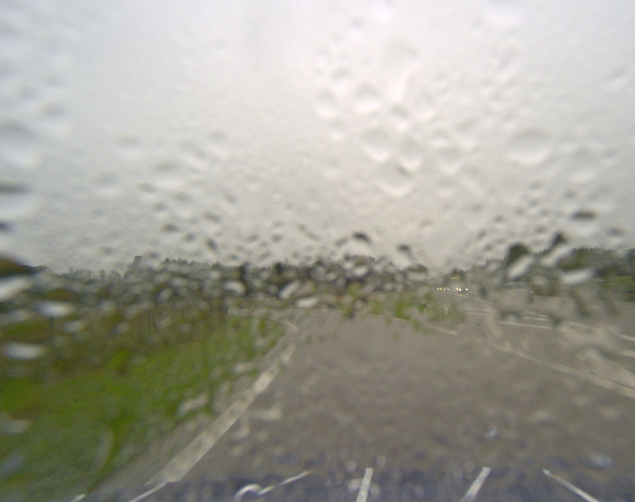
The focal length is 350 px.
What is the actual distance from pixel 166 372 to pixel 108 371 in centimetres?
139

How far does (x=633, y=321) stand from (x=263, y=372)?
1297 centimetres

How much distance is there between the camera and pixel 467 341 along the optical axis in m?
9.22

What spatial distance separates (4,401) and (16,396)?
174 mm

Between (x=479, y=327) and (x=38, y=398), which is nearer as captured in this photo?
(x=38, y=398)

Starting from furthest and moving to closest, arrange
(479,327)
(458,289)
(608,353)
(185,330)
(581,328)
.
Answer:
(458,289), (185,330), (479,327), (581,328), (608,353)

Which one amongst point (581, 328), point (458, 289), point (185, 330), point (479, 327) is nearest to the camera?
point (581, 328)

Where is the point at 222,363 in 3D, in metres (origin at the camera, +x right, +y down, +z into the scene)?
(-2.31, 2.86, 8.87)

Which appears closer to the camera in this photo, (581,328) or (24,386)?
(24,386)

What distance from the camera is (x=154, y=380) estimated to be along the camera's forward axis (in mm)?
7949

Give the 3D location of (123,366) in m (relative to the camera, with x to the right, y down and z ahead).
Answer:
(-4.89, 3.02, 9.46)

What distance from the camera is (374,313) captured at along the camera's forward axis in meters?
22.5

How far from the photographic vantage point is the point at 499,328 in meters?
11.5

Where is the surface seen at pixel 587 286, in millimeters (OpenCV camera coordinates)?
(24234, 3010, 27564)

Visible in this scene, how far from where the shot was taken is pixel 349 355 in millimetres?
8743

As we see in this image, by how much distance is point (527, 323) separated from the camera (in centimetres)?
1245

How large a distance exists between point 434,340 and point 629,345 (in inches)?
192

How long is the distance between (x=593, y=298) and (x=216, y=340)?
28.2 m

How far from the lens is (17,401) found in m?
6.61

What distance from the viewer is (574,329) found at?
33.1 feet

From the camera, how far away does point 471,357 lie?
7160 millimetres

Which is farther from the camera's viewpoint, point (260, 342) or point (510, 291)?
point (510, 291)

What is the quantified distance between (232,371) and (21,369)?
3.72m
